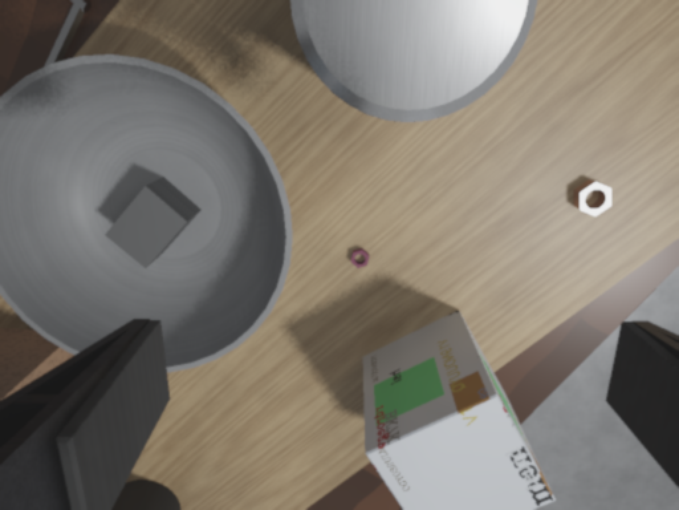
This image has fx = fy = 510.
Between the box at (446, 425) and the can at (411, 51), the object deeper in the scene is the box.
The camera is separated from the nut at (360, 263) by two hundred eighty-nine millimetres.
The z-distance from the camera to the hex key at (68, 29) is two hundred fifty-two millimetres.
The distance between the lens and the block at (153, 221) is two hundred fifty-seven millimetres.
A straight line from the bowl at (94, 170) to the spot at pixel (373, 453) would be two hundred five millimetres long.
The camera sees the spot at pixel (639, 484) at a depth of one thousand one hundred ninety-two millimetres.
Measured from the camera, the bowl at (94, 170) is two hundred seventy-four millimetres away.
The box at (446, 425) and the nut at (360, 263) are one hundred two millimetres apart.
